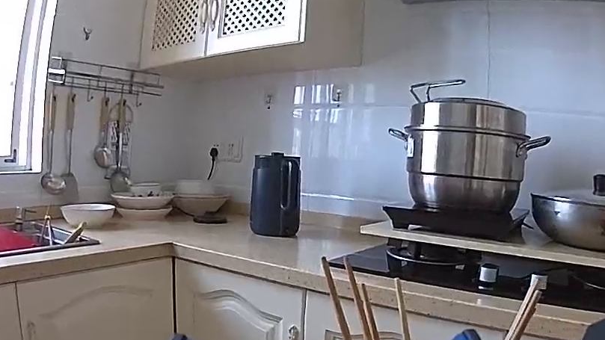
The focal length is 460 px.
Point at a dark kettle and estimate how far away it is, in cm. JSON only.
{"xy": [275, 194], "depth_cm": 124.5}
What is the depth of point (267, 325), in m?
0.962
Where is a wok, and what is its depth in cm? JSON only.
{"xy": [595, 220], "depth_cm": 73.5}
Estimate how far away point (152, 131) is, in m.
1.642
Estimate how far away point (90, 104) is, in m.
1.397
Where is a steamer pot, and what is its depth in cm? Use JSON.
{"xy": [468, 157], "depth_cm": 90.2}
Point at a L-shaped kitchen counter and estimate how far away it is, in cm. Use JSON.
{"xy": [206, 250], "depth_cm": 103.1}
